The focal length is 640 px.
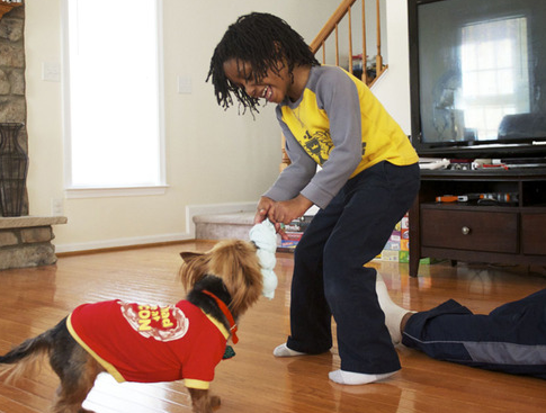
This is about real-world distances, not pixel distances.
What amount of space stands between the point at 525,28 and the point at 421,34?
1.85 ft

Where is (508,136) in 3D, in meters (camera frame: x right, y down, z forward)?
(1.27, -0.38, 3.48)

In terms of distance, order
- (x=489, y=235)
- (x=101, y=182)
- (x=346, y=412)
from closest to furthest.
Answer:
(x=346, y=412) < (x=489, y=235) < (x=101, y=182)

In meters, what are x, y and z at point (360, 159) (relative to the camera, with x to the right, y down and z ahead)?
(0.23, -0.13, 1.70)

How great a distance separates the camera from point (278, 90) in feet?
5.76

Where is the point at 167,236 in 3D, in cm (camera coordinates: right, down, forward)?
(-92, 26, 552)

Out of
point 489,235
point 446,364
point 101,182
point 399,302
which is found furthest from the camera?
point 101,182

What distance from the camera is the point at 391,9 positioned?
4464 mm

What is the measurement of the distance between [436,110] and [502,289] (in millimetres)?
1123

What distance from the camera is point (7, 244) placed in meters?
4.18

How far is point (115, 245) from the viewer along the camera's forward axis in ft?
16.8

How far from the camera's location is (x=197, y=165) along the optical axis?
580 cm

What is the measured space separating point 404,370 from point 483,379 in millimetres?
217

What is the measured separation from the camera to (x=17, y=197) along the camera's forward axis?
4301 mm

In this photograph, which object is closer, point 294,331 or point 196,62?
point 294,331

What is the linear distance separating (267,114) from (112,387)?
4.90 metres

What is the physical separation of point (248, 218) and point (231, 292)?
372cm

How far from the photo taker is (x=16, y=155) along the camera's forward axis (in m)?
4.33

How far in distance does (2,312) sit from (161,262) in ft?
5.30

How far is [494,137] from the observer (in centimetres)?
353

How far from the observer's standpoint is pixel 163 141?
216 inches

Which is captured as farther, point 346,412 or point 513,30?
point 513,30
